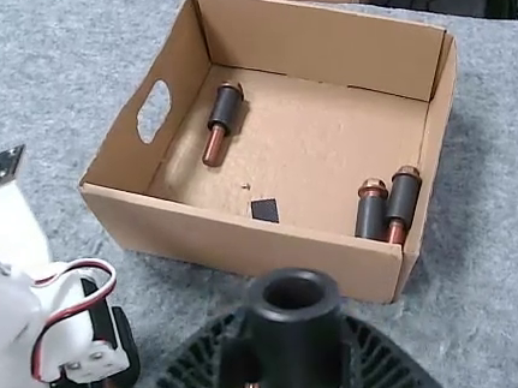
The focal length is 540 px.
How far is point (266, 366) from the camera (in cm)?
12.1
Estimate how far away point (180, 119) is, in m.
0.404
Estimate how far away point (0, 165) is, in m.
0.390
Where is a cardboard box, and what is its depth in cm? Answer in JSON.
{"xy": [248, 242], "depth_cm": 30.4}
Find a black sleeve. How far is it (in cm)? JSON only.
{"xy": [297, 358], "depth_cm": 11.8}
